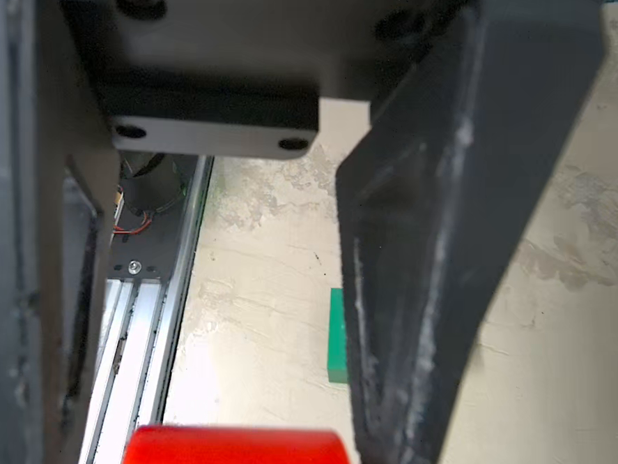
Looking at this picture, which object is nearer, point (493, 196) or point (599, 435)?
point (493, 196)

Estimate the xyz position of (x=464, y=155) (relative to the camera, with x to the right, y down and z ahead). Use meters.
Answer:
(0.021, -0.010, 0.072)

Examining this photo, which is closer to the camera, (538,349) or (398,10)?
(398,10)

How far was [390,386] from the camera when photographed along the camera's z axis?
88mm

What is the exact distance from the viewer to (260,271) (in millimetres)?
438

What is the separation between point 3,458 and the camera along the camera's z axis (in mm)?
68

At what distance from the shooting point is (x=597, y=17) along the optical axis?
0.226ft

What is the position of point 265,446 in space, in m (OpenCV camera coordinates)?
(-0.007, 0.029, 0.068)

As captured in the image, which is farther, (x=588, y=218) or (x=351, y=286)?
(x=588, y=218)

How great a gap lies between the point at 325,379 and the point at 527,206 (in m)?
0.328

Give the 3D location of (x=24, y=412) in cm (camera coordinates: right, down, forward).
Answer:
(-4.4, 2.6, 6.6)

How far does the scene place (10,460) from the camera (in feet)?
0.222

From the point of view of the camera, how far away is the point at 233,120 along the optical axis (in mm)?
99

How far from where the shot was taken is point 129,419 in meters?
0.371

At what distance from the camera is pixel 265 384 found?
38.2 cm

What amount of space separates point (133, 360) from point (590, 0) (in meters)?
0.406

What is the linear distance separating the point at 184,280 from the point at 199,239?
0.139 feet

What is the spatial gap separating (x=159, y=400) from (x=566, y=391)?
309 mm

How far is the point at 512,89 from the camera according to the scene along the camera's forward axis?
0.070 metres

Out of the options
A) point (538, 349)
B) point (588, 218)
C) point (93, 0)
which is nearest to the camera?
point (93, 0)

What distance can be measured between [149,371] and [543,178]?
38.2cm

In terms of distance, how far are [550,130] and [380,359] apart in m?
0.046

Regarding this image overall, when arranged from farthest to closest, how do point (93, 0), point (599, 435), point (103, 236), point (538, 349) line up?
point (538, 349), point (599, 435), point (103, 236), point (93, 0)
